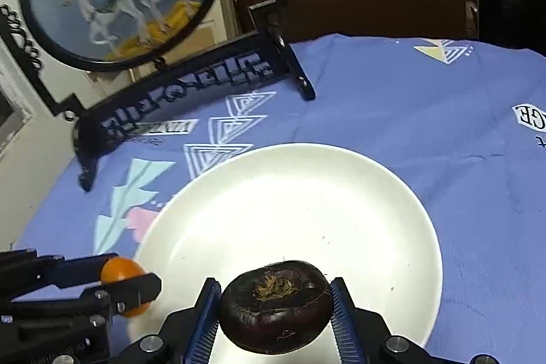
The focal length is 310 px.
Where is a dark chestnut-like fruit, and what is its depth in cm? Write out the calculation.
Location: (275, 308)
Edges: (220, 323), (330, 295)
Span in the image = sqrt((330 - 220)^2 + (323 - 295)^2) = 114 px
True span: about 4.1 cm
Distance from the camera = focal length * true span / span in the image = 310 * 4.1 / 114 = 11.1 cm
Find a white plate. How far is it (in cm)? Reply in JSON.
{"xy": [328, 207], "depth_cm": 27.5}
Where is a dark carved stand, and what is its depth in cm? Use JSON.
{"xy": [258, 58], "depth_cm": 42.5}
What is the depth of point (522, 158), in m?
0.24
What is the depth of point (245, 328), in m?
0.10
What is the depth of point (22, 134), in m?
0.95
